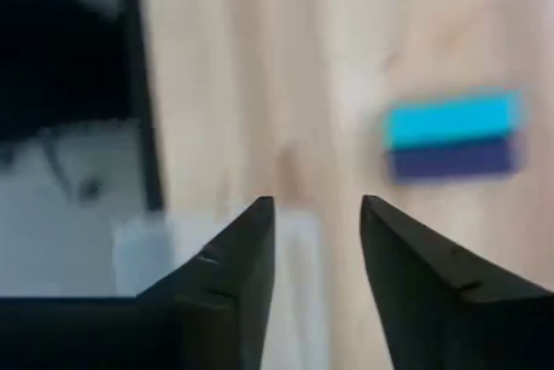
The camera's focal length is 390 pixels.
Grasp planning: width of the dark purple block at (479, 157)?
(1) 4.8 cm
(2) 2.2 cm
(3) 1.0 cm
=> 2
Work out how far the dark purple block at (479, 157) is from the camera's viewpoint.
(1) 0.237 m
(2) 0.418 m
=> 1
